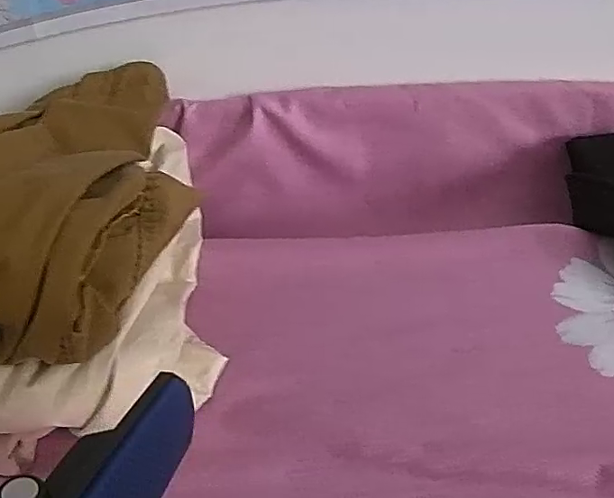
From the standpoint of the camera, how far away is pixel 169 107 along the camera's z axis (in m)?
0.40

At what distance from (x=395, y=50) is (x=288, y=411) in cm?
25.8

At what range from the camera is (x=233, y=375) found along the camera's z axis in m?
0.28

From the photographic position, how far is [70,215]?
0.734ft

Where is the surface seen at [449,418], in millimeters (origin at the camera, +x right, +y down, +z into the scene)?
(64, 80, 242)

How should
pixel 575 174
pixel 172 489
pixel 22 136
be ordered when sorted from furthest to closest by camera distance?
pixel 575 174
pixel 22 136
pixel 172 489

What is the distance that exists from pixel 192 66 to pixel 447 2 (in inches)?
7.58

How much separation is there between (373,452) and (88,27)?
355 mm

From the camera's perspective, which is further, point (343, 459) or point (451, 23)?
point (451, 23)

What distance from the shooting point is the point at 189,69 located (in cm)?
39.5

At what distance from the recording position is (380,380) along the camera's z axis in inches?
10.50

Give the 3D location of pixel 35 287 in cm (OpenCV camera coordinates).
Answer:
(-11.1, 1.7, 20.5)

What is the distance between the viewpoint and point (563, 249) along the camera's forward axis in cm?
31.4

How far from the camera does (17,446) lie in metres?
0.24

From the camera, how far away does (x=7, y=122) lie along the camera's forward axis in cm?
32.0

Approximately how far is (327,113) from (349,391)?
8.32 inches

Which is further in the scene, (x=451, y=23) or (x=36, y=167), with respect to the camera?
(x=451, y=23)

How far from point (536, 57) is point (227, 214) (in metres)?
0.26

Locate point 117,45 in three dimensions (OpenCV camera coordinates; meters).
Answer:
(-0.150, -0.151, 0.386)

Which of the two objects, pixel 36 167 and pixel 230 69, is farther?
pixel 230 69

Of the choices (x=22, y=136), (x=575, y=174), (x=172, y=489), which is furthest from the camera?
(x=575, y=174)

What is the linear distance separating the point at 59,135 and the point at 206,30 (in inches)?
5.15

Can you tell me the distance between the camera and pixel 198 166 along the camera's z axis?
41.1cm
